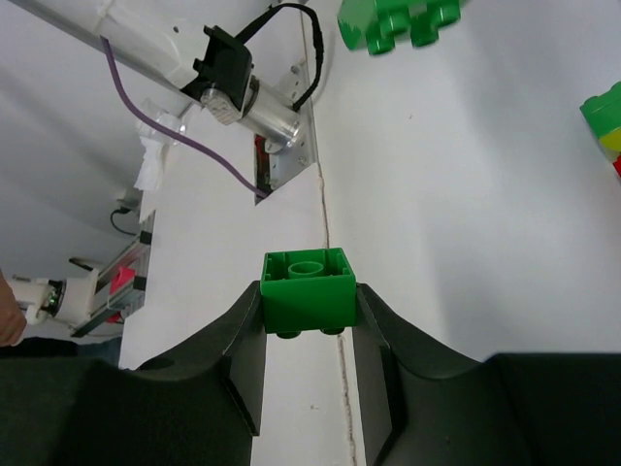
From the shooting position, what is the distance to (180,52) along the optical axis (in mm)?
411

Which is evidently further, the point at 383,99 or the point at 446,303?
the point at 383,99

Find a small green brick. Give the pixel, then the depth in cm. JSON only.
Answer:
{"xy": [310, 282], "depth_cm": 12.7}

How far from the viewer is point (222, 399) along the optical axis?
2.78 inches

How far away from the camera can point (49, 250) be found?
1541 millimetres

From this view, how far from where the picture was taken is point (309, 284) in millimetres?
128

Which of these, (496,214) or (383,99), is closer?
(496,214)

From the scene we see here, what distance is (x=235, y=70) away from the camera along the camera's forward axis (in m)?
0.450

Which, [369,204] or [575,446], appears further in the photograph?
[369,204]

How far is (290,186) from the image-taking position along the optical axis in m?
0.518

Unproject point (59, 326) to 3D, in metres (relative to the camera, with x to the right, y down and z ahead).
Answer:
(-0.690, 0.238, 1.010)

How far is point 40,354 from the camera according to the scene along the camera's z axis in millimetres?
964

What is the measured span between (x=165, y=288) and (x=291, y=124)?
0.407 metres

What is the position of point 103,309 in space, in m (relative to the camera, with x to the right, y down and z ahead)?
(-0.503, 0.168, 0.889)

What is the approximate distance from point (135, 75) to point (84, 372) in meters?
0.987

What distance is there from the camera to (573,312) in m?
0.251

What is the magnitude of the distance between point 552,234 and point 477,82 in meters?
0.166

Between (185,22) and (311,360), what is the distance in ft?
1.277
